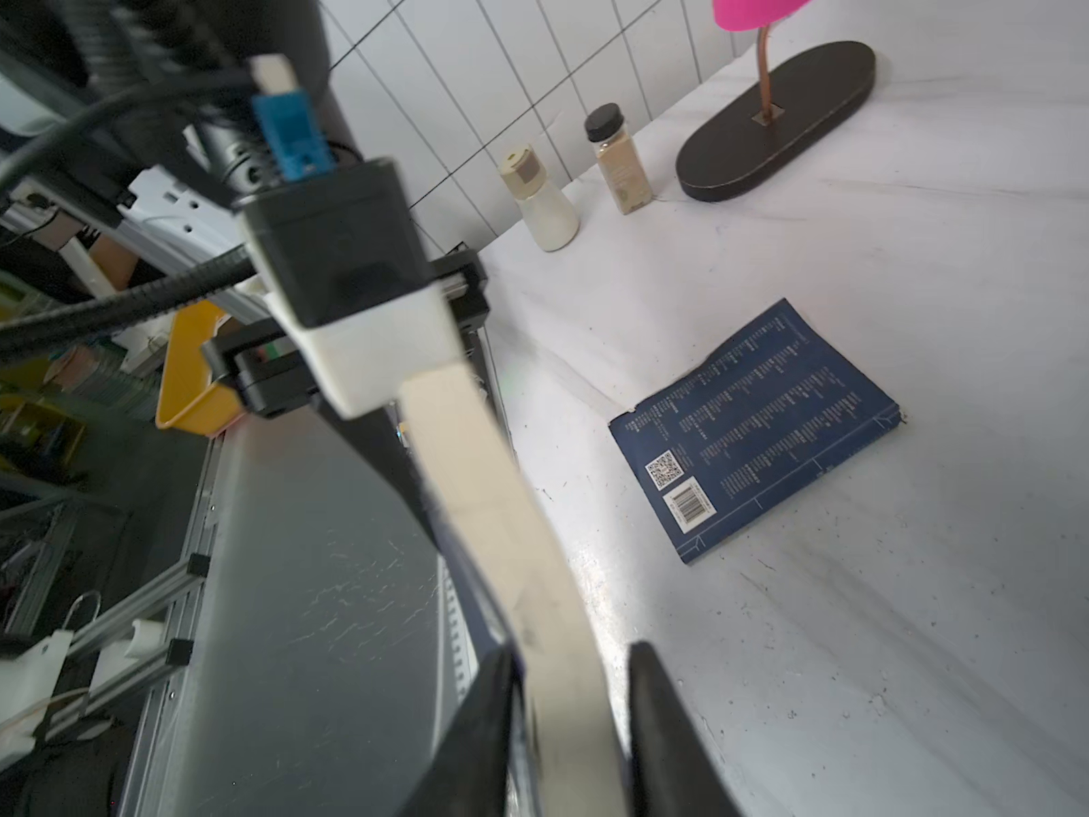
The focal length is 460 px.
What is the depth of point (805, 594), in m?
0.306
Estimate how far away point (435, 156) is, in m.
0.634
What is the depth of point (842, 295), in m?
0.388
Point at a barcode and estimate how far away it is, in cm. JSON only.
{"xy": [663, 469], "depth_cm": 38.4}
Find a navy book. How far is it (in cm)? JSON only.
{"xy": [776, 410], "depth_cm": 35.8}
